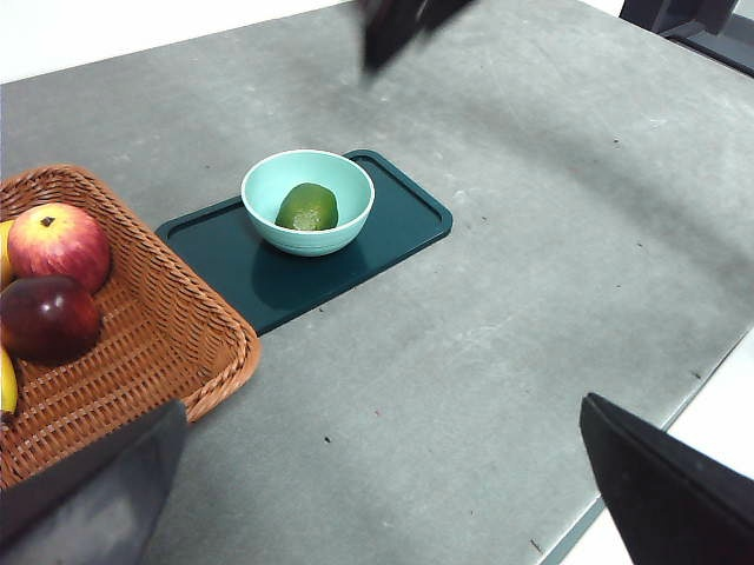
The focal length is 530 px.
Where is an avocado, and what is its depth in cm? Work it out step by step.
Pixel: (308, 206)
Edges: (280, 205), (337, 208)
Size in pixels = sqrt((337 - 280)**2 + (208 - 205)**2) = 57 px
True size ~ 5.3 cm
Depth = focal length * true size / size in pixels = 530 * 5.3 / 57 = 49.3 cm
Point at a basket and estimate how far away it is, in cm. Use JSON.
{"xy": [154, 341], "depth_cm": 42.9}
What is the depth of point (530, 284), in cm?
52.0
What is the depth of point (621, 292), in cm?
52.4
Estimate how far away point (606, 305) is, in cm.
51.0
